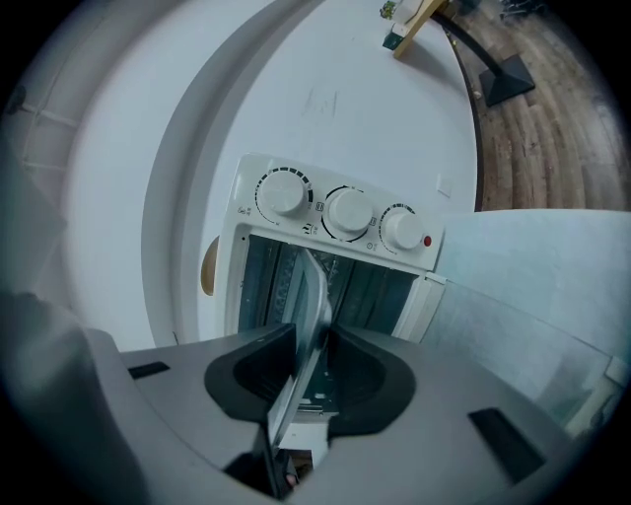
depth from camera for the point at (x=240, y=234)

About 13.2 centimeters.

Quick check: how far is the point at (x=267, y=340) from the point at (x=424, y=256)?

About 17.0 centimeters.

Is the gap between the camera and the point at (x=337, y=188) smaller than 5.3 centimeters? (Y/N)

N.

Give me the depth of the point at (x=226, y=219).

About 12.5 centimeters.

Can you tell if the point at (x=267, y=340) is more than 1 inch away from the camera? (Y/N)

Y.

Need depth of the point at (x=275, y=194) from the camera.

About 11.3 centimeters.

